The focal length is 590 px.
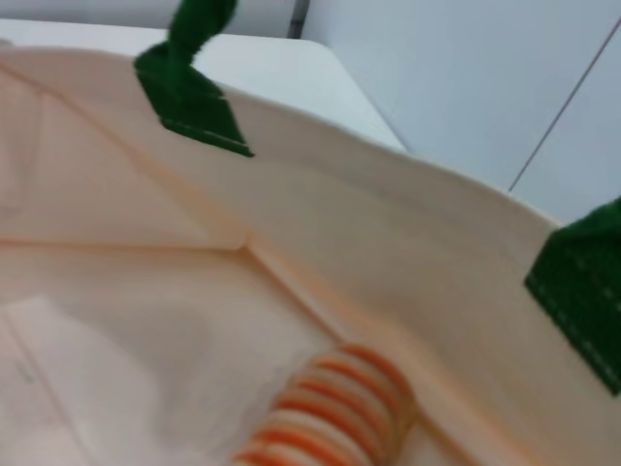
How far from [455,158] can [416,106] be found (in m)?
0.07

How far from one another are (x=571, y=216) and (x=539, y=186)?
35 millimetres

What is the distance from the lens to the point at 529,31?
0.45 meters

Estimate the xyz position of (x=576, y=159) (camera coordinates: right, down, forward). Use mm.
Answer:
(187, -54, 427)

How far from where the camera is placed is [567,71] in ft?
1.39

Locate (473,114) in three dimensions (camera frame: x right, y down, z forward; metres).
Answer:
(0.135, -0.104, 0.509)

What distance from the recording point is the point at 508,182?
19.08 inches

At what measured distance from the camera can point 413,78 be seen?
57.0cm

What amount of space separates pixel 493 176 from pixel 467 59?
10.3 centimetres

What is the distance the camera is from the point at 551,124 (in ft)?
1.45

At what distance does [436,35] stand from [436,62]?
0.02m

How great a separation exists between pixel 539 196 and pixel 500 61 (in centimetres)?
11.4

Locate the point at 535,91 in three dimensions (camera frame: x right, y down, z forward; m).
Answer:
(0.166, -0.109, 0.451)

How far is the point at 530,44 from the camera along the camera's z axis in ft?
1.48

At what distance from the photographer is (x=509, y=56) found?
46.8cm

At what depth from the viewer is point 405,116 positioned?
1.930 ft

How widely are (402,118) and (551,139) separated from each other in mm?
180

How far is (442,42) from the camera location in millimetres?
530
